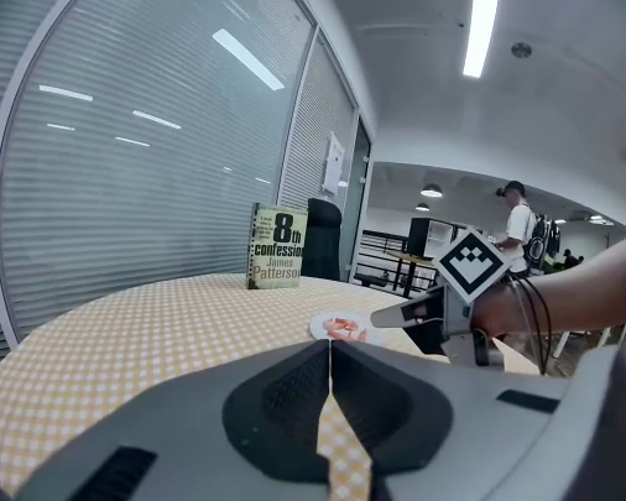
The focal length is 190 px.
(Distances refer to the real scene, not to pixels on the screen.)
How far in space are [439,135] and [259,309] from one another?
3.274 meters

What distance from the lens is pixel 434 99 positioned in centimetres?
207.6

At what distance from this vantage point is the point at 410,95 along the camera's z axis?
7.346 ft

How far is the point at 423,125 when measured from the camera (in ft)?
7.446

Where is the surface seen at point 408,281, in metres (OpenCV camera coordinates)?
(1.241, 0.404, 2.235)

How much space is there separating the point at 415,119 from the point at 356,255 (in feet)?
7.766

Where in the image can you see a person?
[520,224]

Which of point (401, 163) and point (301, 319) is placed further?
point (401, 163)

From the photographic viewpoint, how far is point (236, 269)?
84.6cm

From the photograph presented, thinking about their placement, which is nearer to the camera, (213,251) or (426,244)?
(213,251)

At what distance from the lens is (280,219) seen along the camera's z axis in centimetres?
54.1

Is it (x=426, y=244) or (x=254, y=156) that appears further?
(x=426, y=244)

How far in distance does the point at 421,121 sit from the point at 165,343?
11.477ft

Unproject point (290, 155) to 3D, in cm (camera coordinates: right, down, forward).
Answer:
(-13.5, -54.9, 100.7)

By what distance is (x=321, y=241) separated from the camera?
1.230 m

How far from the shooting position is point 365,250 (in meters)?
3.474

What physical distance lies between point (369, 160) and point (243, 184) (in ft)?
8.046

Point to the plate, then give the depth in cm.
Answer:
[323, 327], 37.5 cm

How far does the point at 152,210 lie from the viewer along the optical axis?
1.568 ft
